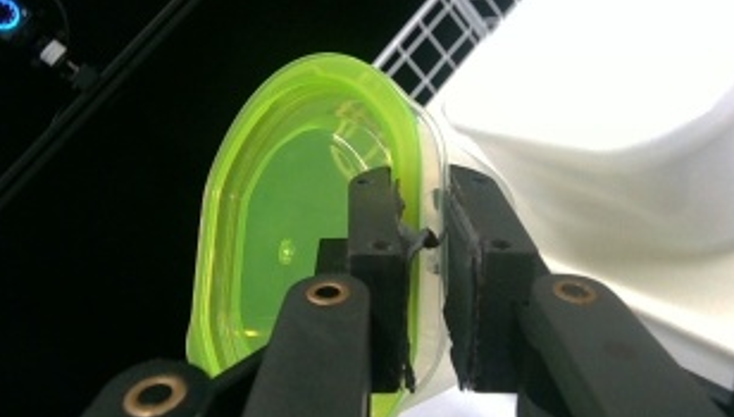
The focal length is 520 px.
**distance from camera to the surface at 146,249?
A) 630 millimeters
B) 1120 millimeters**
B)

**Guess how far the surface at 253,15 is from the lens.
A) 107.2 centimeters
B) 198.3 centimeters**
A)

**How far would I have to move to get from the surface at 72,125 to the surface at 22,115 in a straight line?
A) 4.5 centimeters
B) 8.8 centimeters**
B)

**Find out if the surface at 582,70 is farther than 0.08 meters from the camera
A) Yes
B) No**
A)

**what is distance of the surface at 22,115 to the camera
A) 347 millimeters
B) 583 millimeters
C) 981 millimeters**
C)

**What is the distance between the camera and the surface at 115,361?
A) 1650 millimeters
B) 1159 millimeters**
B)

